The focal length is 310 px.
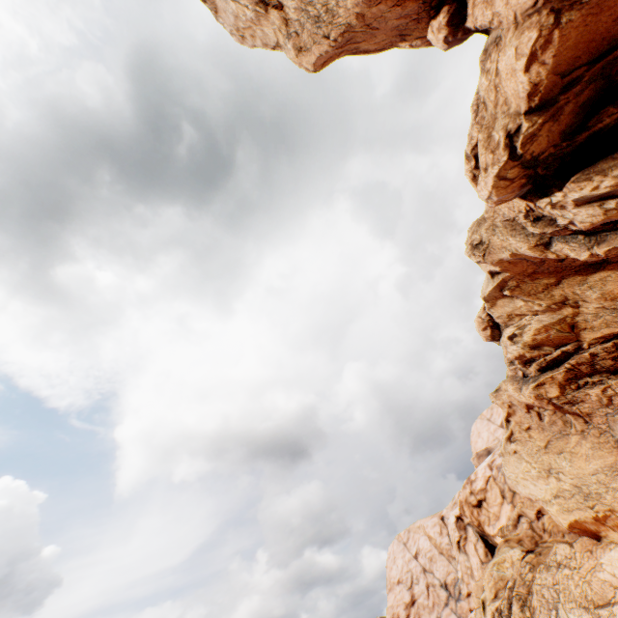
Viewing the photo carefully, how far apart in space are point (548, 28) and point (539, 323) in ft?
72.3

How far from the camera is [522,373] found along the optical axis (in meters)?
30.0

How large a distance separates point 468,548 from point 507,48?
2795 inches

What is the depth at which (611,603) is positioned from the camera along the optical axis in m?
25.8

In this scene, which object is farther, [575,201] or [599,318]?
[599,318]

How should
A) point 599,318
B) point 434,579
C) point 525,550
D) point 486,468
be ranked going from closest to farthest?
point 599,318 → point 525,550 → point 486,468 → point 434,579

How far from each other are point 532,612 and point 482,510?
23572 millimetres

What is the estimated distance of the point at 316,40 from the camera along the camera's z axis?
16.7 meters

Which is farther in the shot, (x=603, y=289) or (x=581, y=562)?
(x=581, y=562)

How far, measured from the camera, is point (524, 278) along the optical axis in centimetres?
2323

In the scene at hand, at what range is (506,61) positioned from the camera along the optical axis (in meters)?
10.9

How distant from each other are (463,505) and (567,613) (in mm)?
28148

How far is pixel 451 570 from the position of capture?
2630 inches

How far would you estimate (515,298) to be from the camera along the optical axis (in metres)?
25.9

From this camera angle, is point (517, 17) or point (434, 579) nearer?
point (517, 17)

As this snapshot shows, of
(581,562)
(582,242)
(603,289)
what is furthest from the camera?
(581,562)

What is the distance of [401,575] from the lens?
249ft

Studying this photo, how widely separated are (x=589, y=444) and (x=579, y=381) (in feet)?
25.9

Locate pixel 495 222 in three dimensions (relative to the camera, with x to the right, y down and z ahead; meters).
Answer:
(12.45, -5.76, 20.59)

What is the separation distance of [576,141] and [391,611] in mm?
98077

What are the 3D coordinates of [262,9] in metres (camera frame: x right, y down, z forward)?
(-2.53, -16.21, 16.70)

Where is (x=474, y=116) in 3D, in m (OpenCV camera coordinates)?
(8.62, -10.02, 16.08)

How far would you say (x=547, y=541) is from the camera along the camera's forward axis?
123ft
